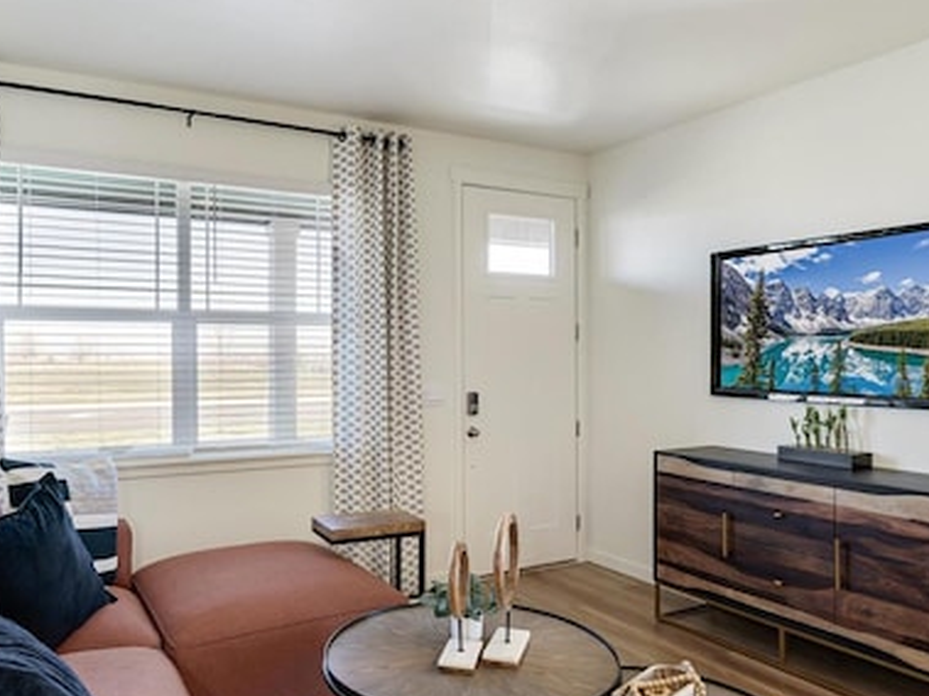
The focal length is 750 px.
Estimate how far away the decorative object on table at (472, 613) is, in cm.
212.5
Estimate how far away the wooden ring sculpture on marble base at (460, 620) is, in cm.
197.3
